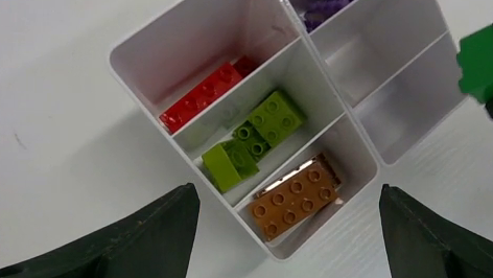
### Moving a pointer rightward across the image, is the orange lego seen at 294,195 reached after the red lego seen at 206,94?
Yes

### To give the red lego seen at 206,94 more sideways clearance from the orange lego seen at 294,195, which way should the red lego seen at 206,94 be slid in the image, left or right?
Left

### Turn the image a quarter turn anticlockwise: which of the orange lego seen at 294,195 or the red lego seen at 206,94 is then nearer the right-hand edge?
The orange lego

### Reading the image line by line, starting at the top like a page of text, which of the block seen at 277,116 or the orange lego seen at 294,195 comes earlier?
The block

